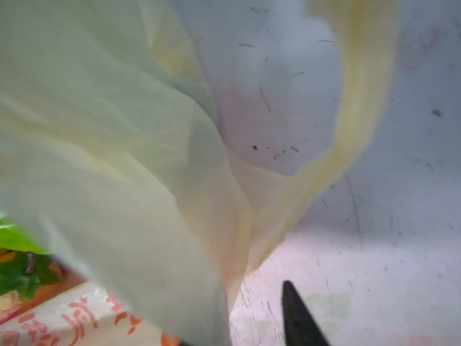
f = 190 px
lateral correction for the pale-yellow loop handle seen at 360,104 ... right
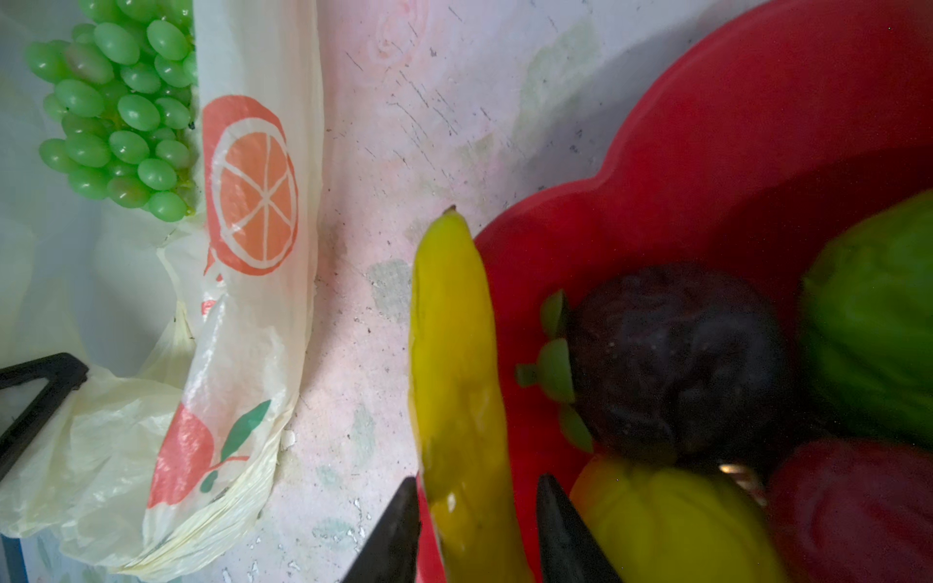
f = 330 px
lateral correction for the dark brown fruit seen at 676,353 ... right
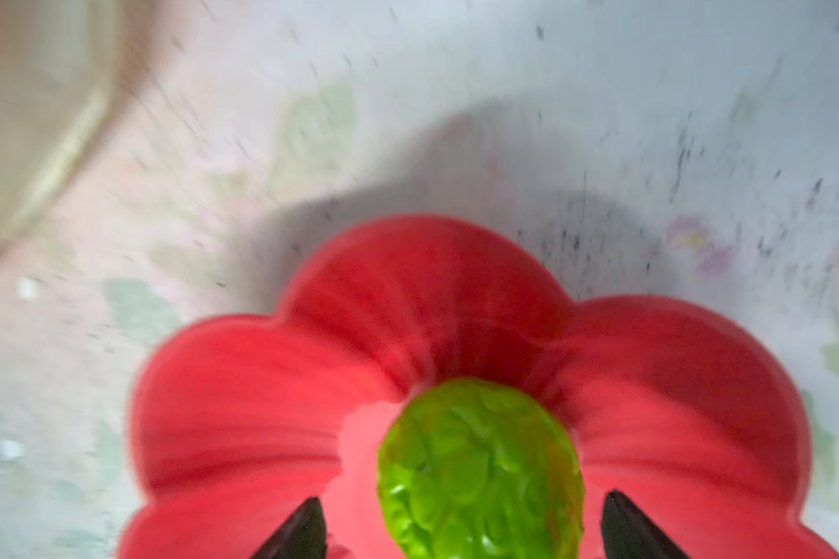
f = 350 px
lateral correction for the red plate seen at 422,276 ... left
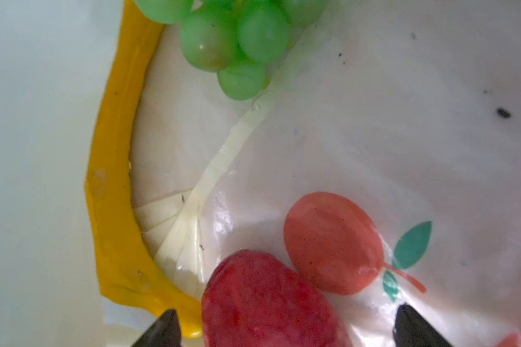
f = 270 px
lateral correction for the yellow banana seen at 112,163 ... left
